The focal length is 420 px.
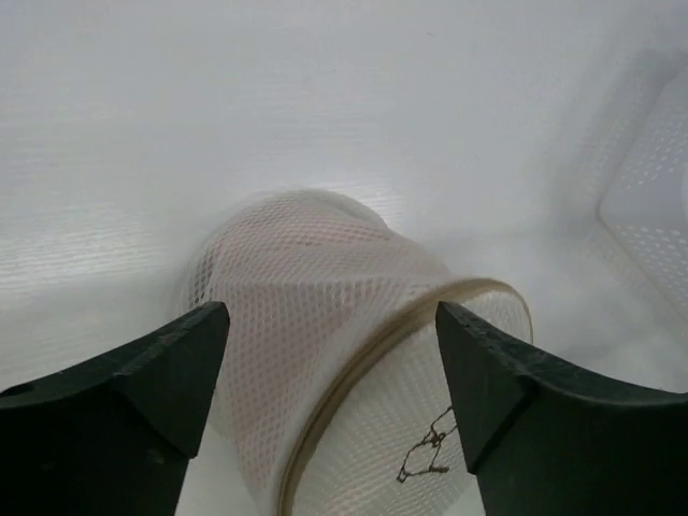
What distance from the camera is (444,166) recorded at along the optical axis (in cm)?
33.6

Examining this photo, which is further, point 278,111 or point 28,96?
point 278,111

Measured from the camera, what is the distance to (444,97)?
1.109 ft

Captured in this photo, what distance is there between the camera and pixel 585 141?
39.9 centimetres

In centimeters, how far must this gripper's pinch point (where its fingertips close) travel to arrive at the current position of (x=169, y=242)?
15.2

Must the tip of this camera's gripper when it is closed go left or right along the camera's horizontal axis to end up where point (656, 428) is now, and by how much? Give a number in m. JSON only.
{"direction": "right", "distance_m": 0.040}

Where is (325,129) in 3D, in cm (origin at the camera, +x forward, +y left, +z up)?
(29.8, 1.6, 9.5)

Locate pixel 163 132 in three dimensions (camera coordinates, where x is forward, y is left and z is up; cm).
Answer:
(25.7, 11.3, 8.1)

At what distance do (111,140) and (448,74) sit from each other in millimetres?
254

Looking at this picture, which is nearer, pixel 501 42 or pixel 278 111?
pixel 278 111

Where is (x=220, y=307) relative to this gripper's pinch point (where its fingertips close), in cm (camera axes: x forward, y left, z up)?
(-0.5, 3.7, 0.1)

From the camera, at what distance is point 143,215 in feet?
0.83

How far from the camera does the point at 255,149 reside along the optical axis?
10.97 inches

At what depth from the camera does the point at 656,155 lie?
1.178 ft

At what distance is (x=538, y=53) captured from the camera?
1.242ft

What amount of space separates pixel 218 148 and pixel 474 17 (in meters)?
0.25

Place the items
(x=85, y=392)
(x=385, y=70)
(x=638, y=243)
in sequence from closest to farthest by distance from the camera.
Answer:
(x=85, y=392) → (x=385, y=70) → (x=638, y=243)

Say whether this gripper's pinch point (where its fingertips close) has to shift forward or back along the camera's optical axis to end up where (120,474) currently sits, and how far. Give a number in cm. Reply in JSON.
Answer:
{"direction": "back", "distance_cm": 7.0}

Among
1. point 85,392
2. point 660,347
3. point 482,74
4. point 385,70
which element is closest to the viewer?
point 85,392

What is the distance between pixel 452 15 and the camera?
0.34 m

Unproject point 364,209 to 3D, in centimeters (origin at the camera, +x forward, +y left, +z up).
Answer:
(30.8, -1.3, 4.0)

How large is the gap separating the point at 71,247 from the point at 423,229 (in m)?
0.23

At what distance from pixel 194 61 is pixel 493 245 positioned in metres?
0.26

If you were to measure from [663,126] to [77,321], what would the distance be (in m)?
0.49

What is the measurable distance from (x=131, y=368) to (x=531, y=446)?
80mm

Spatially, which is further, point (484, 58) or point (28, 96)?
point (484, 58)

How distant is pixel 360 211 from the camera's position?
306 millimetres
